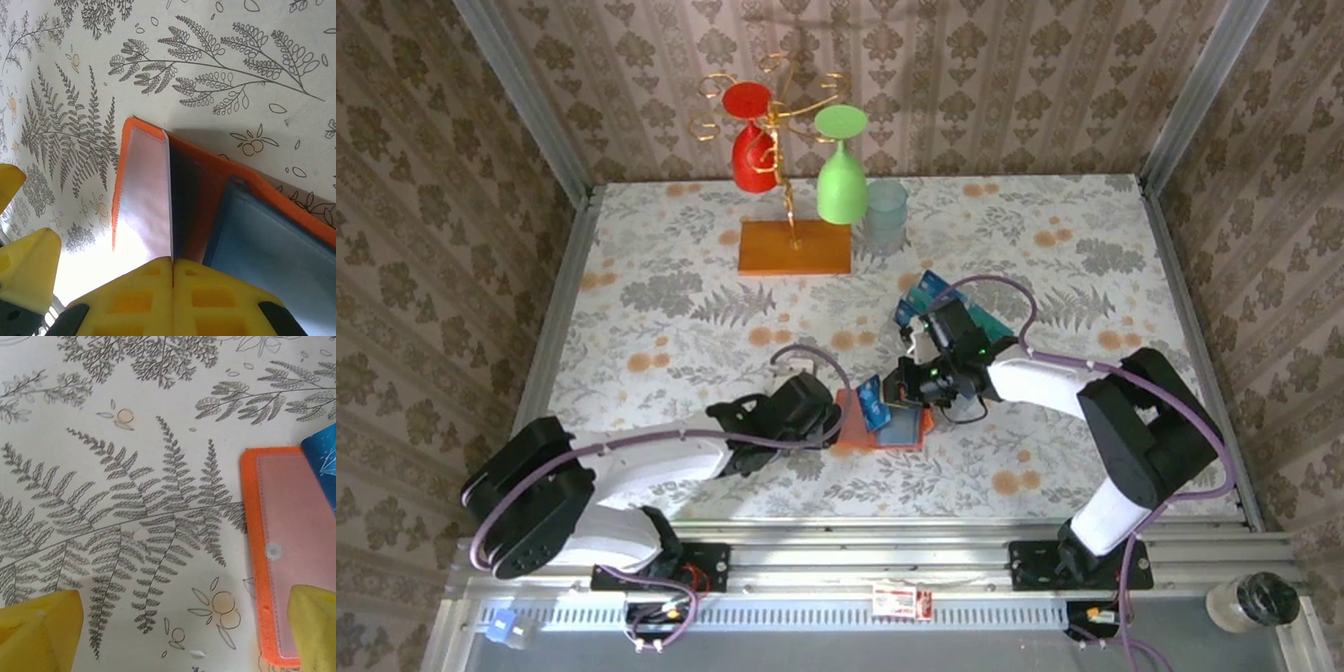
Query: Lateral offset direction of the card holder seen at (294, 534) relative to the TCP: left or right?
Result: right
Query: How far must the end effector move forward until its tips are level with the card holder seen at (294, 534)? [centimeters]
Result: 4.7
